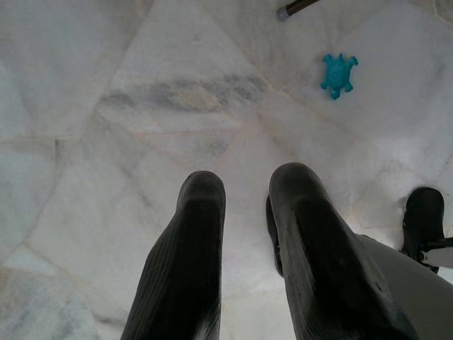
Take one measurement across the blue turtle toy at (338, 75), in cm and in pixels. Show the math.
Actual span ≈ 9.0 cm
Opposite edges: (337, 98), (341, 53)
Span in the image = √((341 − 337)² + (98 − 53)²) = 45 px
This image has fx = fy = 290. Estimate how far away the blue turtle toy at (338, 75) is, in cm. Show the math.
Distance = focal length × actual span / span in the image = 290 × 9.0 / 45 = 58.0 cm
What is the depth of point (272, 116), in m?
0.627
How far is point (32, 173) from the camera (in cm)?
69.1
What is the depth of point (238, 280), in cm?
65.2
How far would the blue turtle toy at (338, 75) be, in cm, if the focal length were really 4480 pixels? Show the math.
Distance = focal length × actual span / span in the image = 4480 × 9.0 / 45 = 896.0 cm
